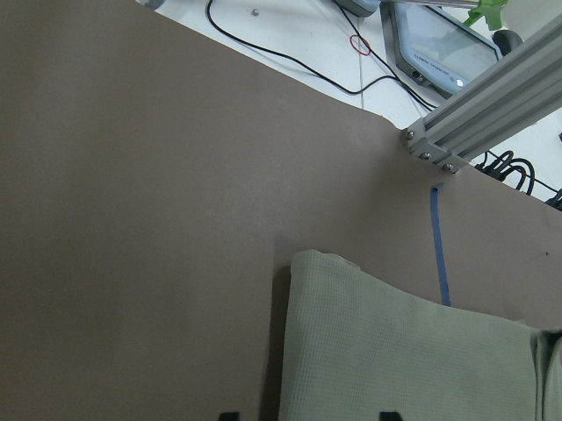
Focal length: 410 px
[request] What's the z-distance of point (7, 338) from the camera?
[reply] 18.9 centimeters
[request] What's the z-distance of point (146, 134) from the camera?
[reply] 27.0 centimeters
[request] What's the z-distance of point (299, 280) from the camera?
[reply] 27.0 centimeters
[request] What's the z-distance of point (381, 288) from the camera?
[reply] 30.1 centimeters
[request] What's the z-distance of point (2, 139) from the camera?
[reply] 22.4 centimeters
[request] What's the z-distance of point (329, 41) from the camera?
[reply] 62.0 centimeters
